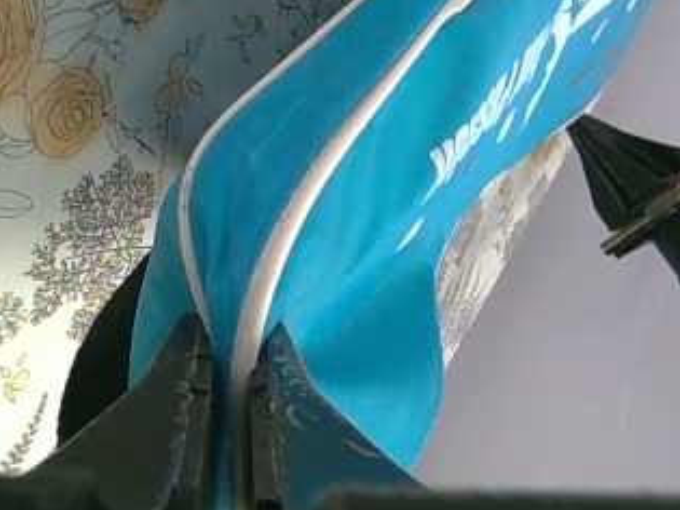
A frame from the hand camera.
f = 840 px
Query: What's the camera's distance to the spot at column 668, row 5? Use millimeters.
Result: 887
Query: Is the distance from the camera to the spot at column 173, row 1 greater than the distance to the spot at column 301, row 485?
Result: yes
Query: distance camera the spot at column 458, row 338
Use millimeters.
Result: 771
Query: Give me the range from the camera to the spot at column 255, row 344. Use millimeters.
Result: 126
